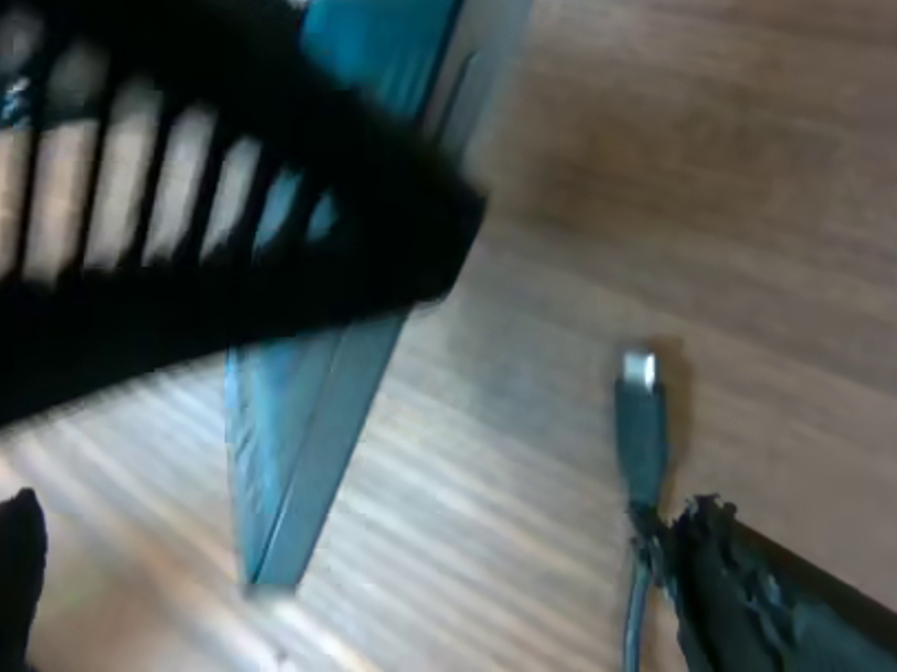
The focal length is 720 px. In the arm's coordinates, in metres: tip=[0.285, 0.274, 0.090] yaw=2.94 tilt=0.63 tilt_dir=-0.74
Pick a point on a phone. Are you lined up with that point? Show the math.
Phone: at (355, 351)
Where the gripper would land, going straight down: (574, 370)
Error right in the picture ≈ -0.002 m
Error up in the picture ≈ 0.024 m
Picture right, in the arm's axes = (cos(yaw), sin(yaw)) = (cos(2.94), sin(2.94)) = (-0.980, 0.200)
Picture up, in the arm's axes = (-sin(yaw), cos(yaw)) = (-0.200, -0.980)
Move = error right * picture right + error up * picture up = -0.002 * (-0.980, 0.200) + 0.024 * (-0.200, -0.980) = (-0.003, -0.024) m
New position = tip + move = (0.285, 0.274) + (-0.003, -0.024) = (0.282, 0.250) m
Length of the move = sqrt((-0.003)^2 + (-0.024)^2) = 0.024 m
Lined up (within 0.02 m)? 0.024 >= 0.02, so no
